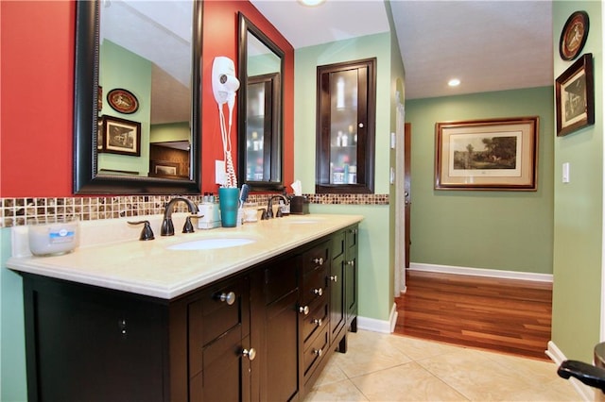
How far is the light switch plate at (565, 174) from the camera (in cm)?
178.5
